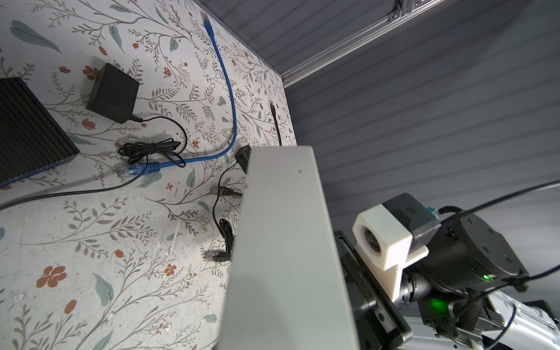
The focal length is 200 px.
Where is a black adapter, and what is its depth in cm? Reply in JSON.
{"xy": [114, 91], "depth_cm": 21.9}
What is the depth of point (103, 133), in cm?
22.3
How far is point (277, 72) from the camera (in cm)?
77.6
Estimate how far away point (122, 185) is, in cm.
22.5
